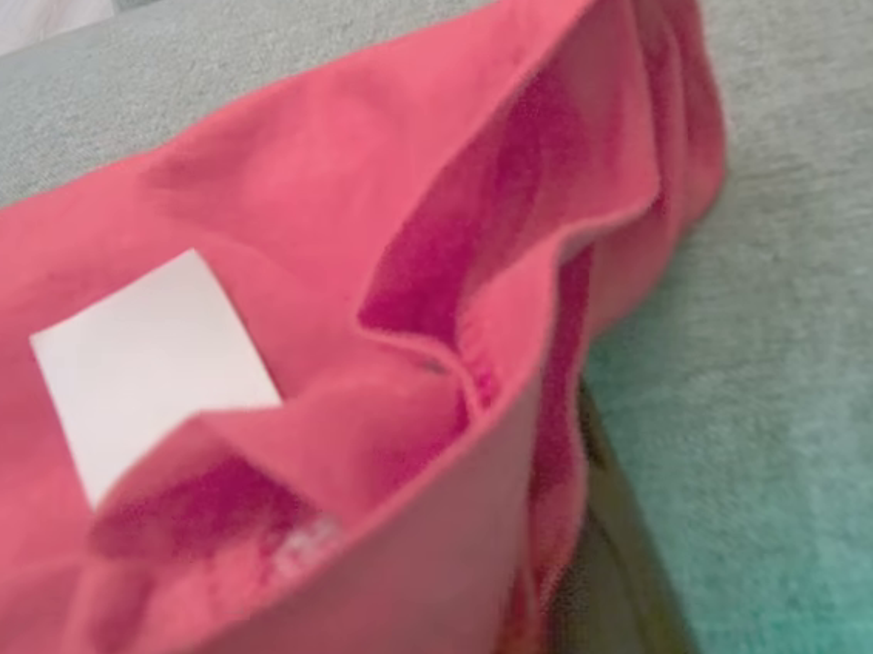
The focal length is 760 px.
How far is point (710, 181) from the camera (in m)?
0.111
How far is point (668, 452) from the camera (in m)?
0.094
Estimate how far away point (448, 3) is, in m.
0.176
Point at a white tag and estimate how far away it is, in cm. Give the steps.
Position in the image: (151, 360)
Edges: (60, 422), (241, 324)
Apparent size = sqrt((241 - 60)^2 + (422 - 324)^2) = 206 px
Real size ≈ 2.5 cm
Depth = focal length * real size / apparent size = 760 * 2.5 / 206 = 9.2 cm
